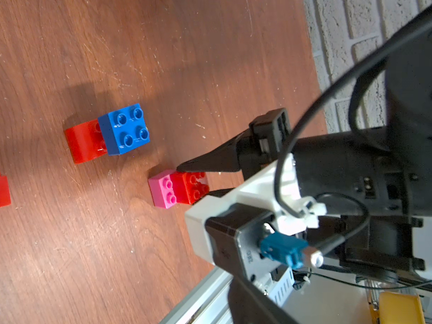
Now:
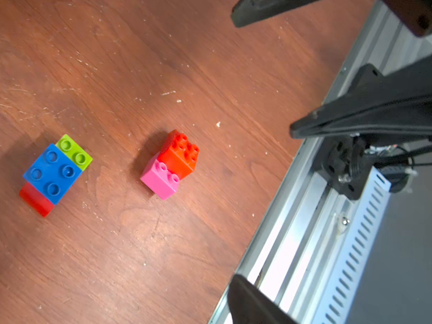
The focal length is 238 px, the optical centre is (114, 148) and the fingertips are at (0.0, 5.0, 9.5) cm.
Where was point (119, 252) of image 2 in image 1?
[118, 230]
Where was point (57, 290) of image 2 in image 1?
[57, 234]
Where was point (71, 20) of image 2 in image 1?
[162, 21]
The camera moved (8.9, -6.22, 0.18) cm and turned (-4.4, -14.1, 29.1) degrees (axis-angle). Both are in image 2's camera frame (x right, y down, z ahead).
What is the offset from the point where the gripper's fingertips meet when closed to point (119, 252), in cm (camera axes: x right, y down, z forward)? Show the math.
Same point in image 1: (118, 230)
Lens distortion: small
Without the rotation = (118, 230) rotated by (4.4, 14.1, -29.1) degrees = (212, 187)
Disparity in x = 212 - 119 = 93 px
Pixels from centre = 212 - 114 = 98 px
Depth = (focal length * move right - pixels from centre * move ahead) / disparity = (238 * 8.9 - 98 * 0.18) / 93 = (2118.2 - 17.64) / 93 = 2100.56 / 93 = 22.6 cm
Right of the camera ≈ 0.5 cm
Down from the camera ≈ 9.2 cm
From the fingertips = (right, down, depth) - fingertips = (0.5, 9.2, 22.6) - (0.0, 5.0, 9.5) = (0.5, 4.2, 13.1) cm
Between the fingers? no
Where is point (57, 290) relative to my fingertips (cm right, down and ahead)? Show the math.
Same point in image 1: (57, 234)
Lens distortion: small
Without the rotation = (57, 234) rotated by (4.4, 14.1, -29.1) degrees = (158, 216)
Disparity in x = 158 - 57 = 101 px
Pixels from centre = 158 - 114 = 44 px
Depth = (focal length * move right - pixels from centre * move ahead) / disparity = (238 * 8.9 - 44 * 0.18) / 101 = (2118.2 - 7.92) / 101 = 2110.28 / 101 = 20.9 cm
Right of the camera ≈ -5.0 cm
Down from the camera ≈ 11.6 cm
From the fingertips = (right, down, depth) - fingertips = (-5.0, 11.6, 20.9) - (0.0, 5.0, 9.5) = (-5.0, 6.6, 11.4) cm
Between the fingers? no
